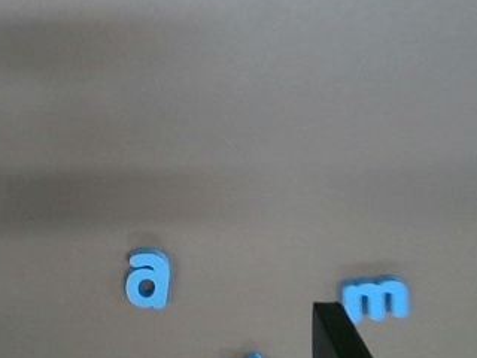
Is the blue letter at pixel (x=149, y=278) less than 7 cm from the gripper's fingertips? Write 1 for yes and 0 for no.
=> 0
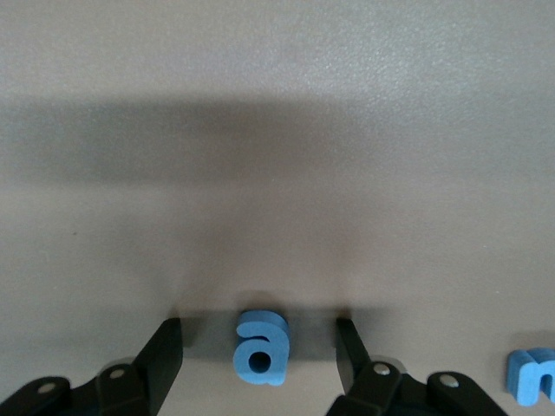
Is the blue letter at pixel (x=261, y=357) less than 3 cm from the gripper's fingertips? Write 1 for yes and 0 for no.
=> 1
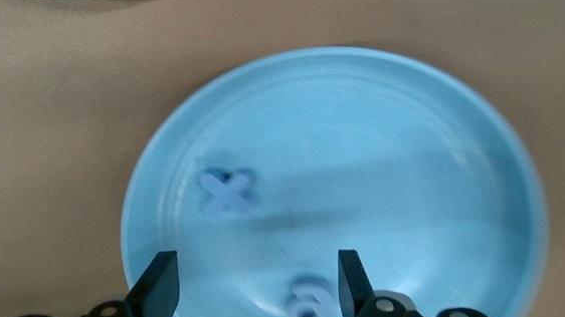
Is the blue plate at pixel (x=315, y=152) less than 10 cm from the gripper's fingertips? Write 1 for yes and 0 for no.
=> 1
